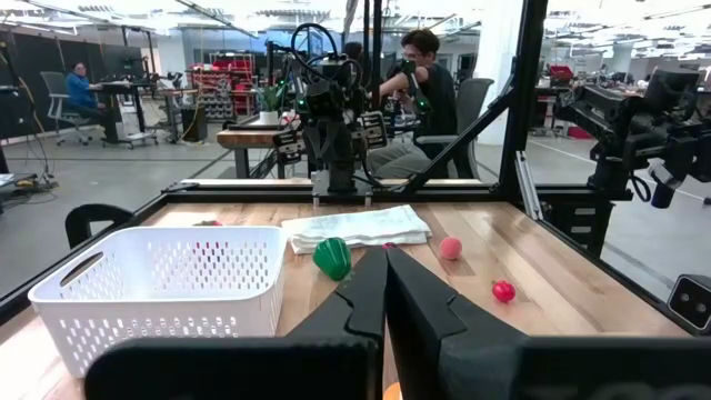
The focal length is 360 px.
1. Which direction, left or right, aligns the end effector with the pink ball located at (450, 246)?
right
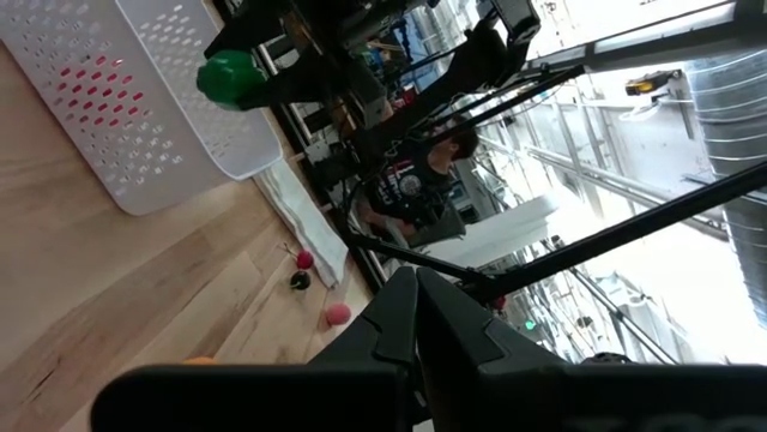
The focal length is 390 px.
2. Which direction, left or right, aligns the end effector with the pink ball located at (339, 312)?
left
